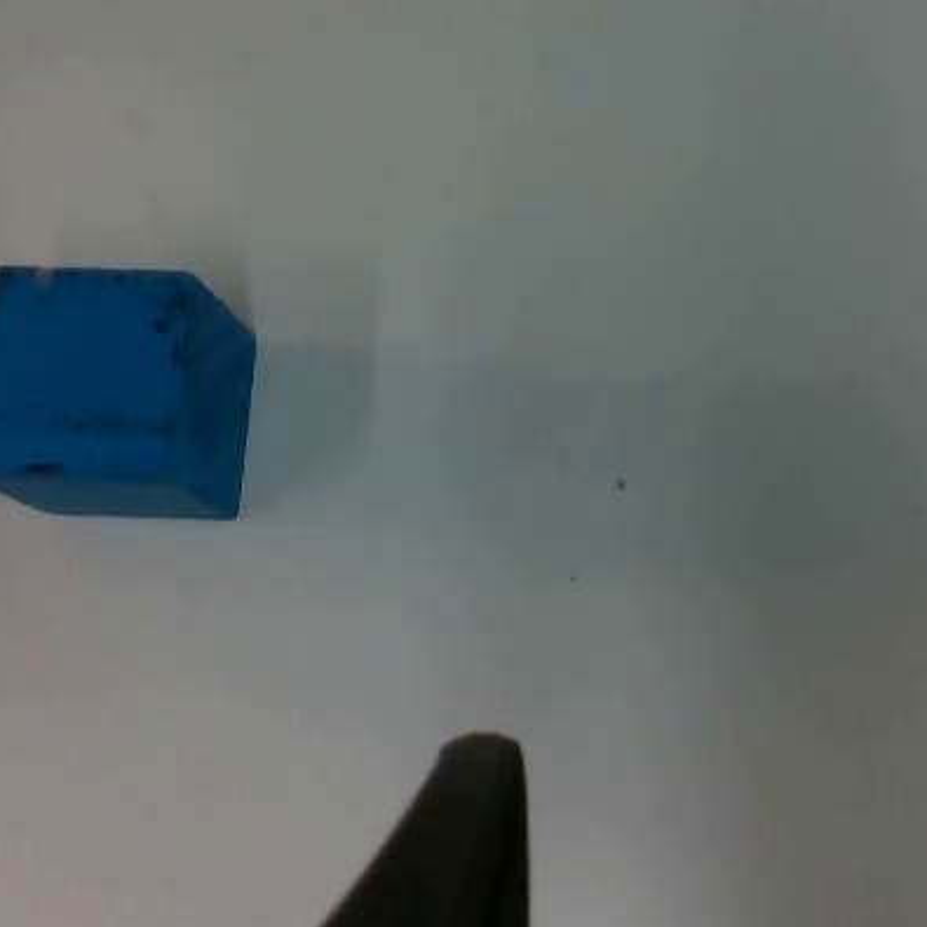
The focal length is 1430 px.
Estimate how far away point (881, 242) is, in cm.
37.5
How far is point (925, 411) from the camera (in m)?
0.363
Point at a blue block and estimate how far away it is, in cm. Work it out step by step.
Location: (99, 393)
Endpoints: (100, 514), (109, 268)
Apparent span = √((109 − 100)² + (514 − 268)²) = 246 px
Real span ≈ 6.1 cm
Distance = focal length × real span ÷ apparent span = 1430 × 6.1 ÷ 246 = 35.5 cm
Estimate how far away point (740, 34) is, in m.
0.393
